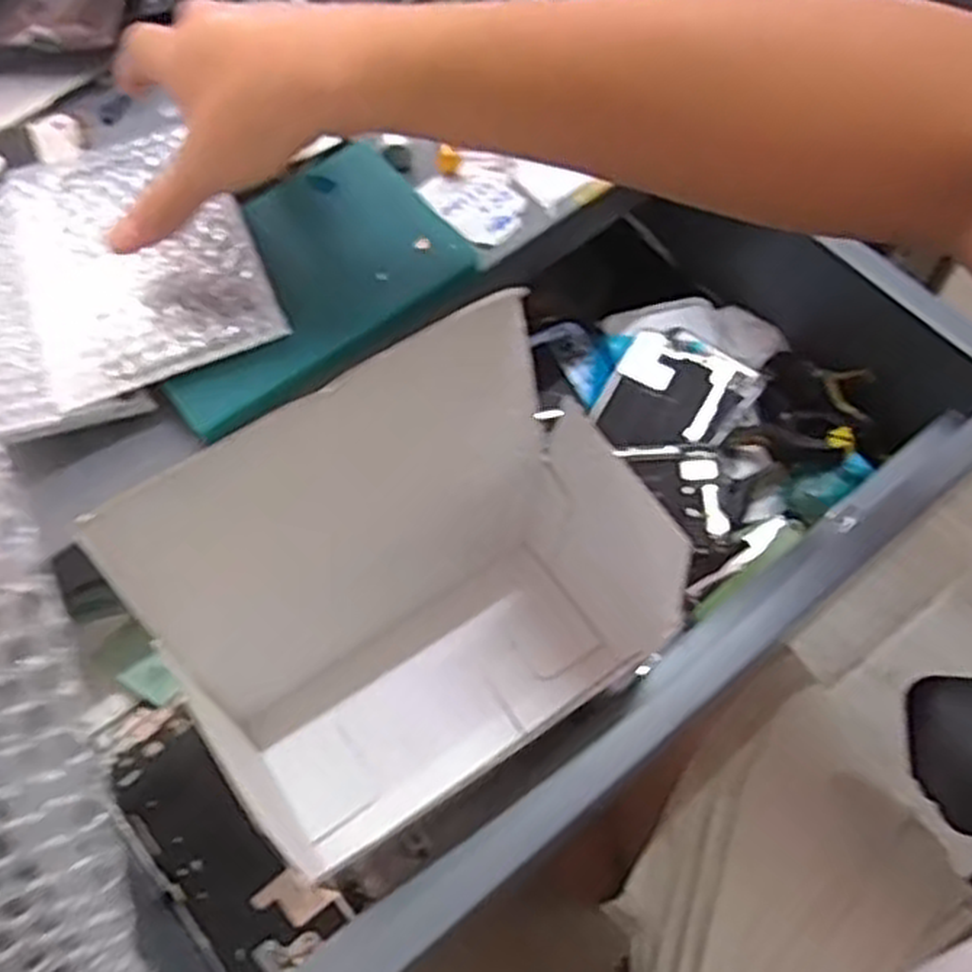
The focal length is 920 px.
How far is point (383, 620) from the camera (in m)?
0.371
